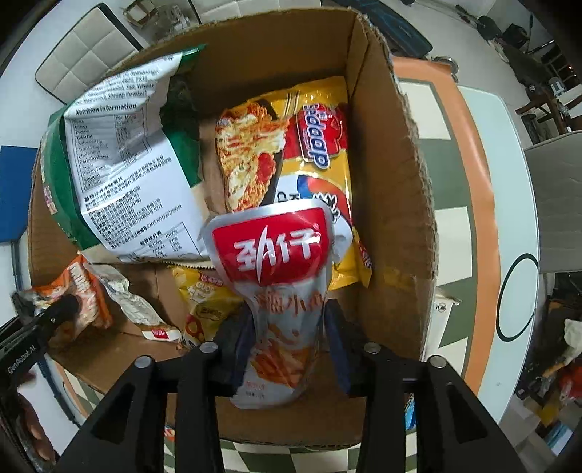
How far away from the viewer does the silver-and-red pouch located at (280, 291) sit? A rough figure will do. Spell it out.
Eleven centimetres.
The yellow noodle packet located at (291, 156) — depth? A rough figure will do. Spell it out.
Fourteen centimetres.
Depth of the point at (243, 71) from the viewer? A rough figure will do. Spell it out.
Thirteen centimetres.
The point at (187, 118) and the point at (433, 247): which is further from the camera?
The point at (187, 118).
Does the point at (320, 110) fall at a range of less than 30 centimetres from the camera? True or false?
True.
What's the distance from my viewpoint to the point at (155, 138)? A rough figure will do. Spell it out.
Thirteen centimetres.
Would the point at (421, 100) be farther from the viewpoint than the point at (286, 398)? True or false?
True.
